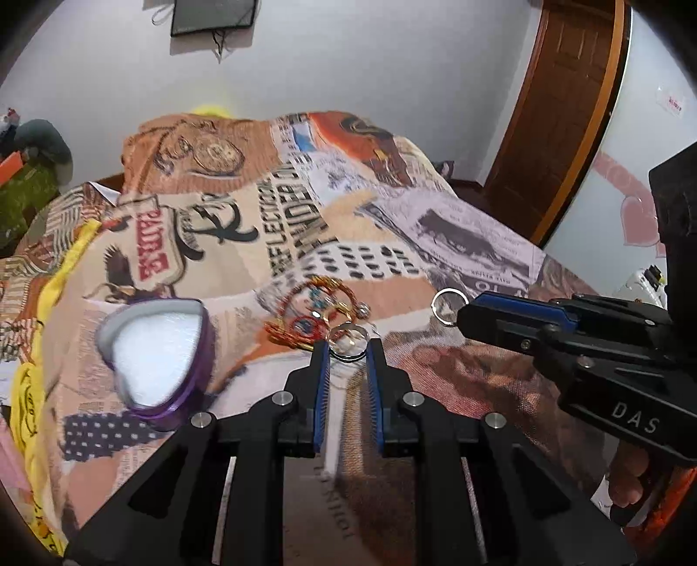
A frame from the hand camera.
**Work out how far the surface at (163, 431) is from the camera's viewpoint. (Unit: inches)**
About 5.1 in.

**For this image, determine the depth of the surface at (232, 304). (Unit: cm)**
The surface at (232, 304) sits about 22.7 cm away.

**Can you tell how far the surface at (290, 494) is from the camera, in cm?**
The depth is 9.2 cm.

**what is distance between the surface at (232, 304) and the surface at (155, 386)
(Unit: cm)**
Approximately 10.9 cm.

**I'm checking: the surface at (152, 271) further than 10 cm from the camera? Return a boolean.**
true

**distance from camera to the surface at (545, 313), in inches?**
About 3.8 in from the camera.

